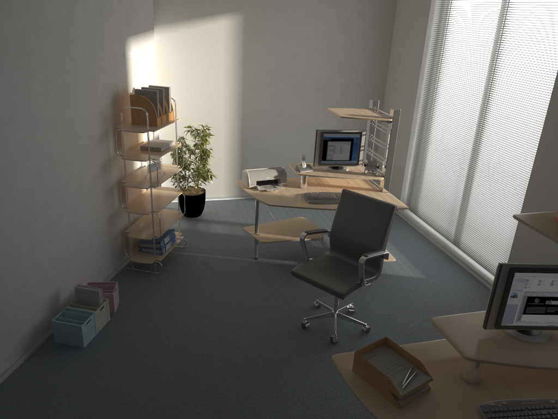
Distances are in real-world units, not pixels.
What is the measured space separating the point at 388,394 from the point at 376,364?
17cm

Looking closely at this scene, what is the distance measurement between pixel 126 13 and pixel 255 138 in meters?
2.43

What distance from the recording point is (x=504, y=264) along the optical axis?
2.32m

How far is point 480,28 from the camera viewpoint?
4.71m

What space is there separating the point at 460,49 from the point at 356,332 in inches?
124

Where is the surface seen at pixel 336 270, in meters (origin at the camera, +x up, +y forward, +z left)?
(-0.47, 3.76, -0.45)

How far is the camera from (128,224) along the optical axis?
4478 millimetres

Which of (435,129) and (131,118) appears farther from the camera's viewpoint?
(435,129)

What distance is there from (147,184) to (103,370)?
1.64 meters

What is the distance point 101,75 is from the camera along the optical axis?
3964mm

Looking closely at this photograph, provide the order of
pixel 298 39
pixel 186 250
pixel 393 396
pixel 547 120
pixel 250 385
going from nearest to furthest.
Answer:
pixel 393 396 → pixel 250 385 → pixel 547 120 → pixel 186 250 → pixel 298 39

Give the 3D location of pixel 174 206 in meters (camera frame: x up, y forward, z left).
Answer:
(0.04, 6.16, 1.33)

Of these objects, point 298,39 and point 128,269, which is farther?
point 298,39

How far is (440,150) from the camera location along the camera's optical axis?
545cm

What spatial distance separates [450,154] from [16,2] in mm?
4252

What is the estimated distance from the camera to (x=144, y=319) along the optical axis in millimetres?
3932

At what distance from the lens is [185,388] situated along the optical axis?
128 inches

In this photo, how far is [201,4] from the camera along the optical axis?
5513 mm

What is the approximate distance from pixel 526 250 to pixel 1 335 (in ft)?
13.5

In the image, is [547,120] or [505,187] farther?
[505,187]

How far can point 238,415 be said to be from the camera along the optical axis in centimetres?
306

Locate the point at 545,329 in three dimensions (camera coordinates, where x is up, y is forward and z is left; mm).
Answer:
(-608, 2455, -1355)

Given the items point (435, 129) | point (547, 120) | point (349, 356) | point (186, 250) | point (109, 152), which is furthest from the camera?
point (435, 129)
